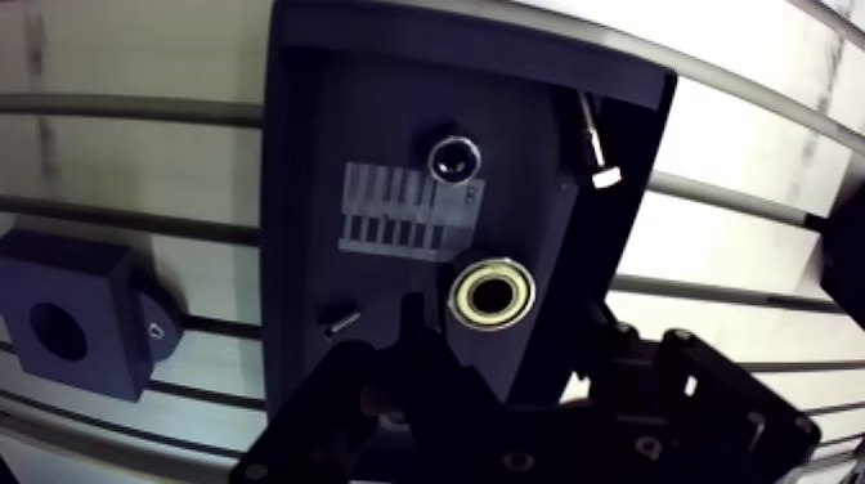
Measured end to end, the striped label located at x=409, y=215 is approximately 50 mm.
The camera is separated from the striped label located at x=409, y=215 by 183 mm.
